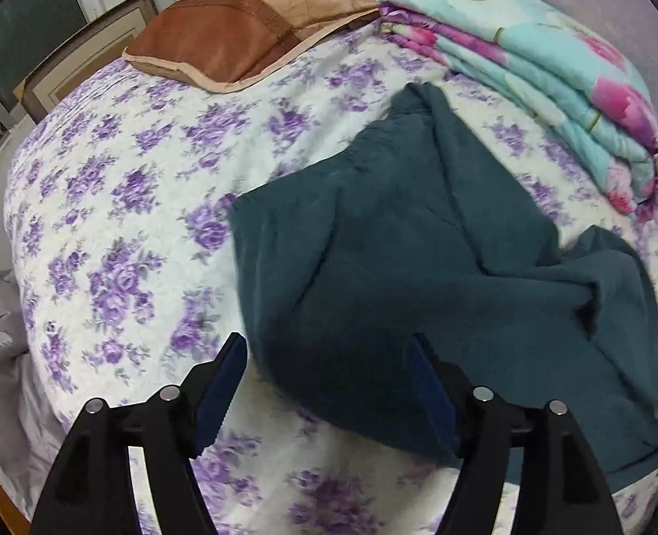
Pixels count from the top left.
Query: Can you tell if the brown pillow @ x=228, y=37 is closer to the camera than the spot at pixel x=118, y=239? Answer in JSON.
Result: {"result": false}
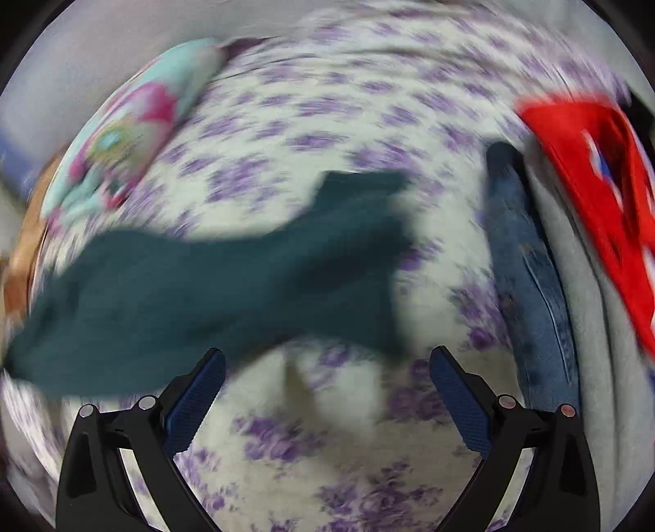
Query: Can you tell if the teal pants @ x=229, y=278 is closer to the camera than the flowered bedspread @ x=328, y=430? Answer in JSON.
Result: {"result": false}
